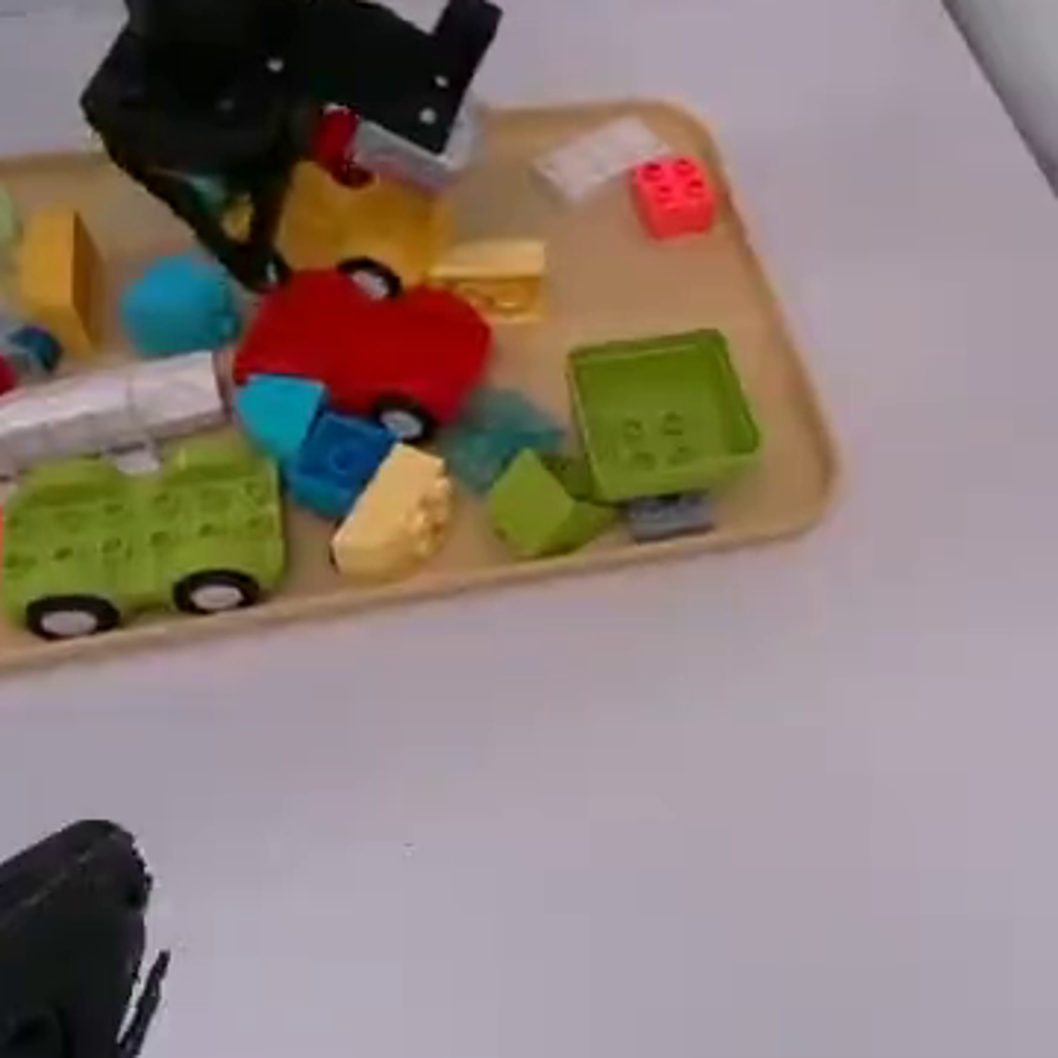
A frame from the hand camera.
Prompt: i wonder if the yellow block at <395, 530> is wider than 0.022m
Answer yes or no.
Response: yes

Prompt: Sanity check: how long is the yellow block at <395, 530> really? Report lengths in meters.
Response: 0.051m

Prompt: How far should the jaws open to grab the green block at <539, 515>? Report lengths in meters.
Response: 0.040m

